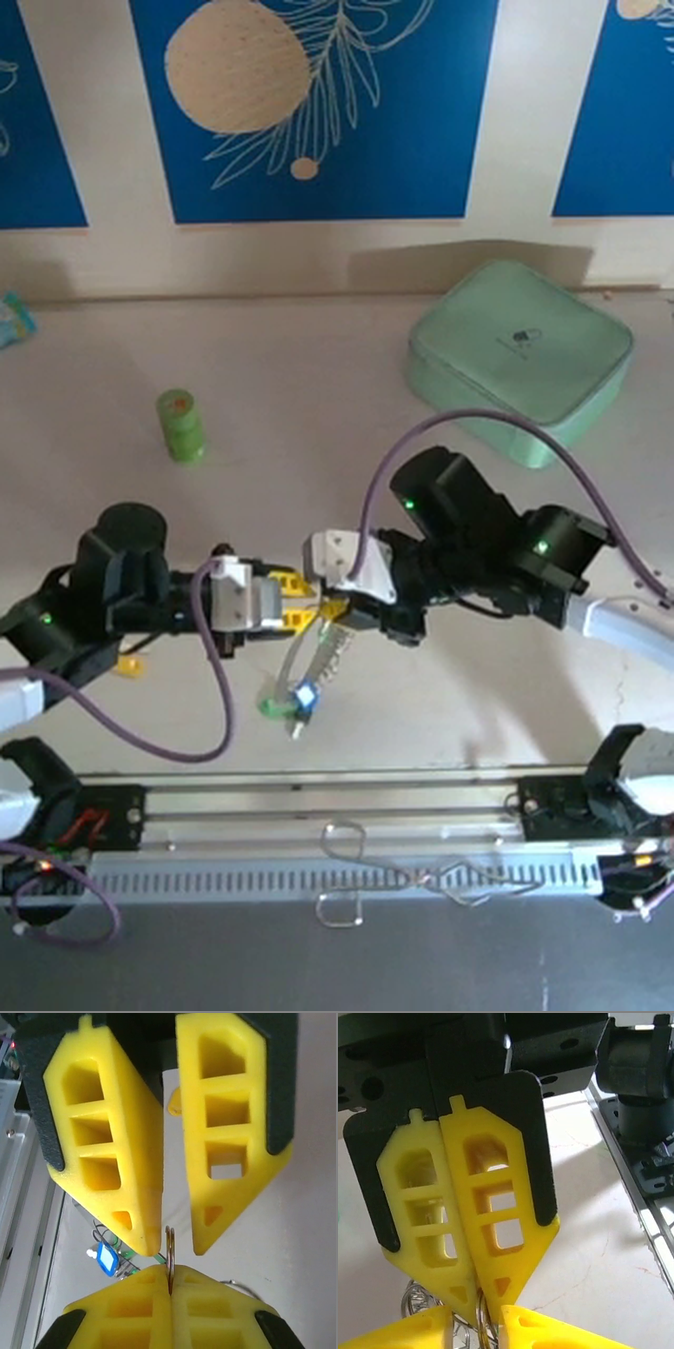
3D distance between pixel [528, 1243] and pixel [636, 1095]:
32.0 centimetres
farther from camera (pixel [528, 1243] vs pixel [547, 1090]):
pixel [547, 1090]
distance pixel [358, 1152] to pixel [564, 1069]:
7.4 centimetres
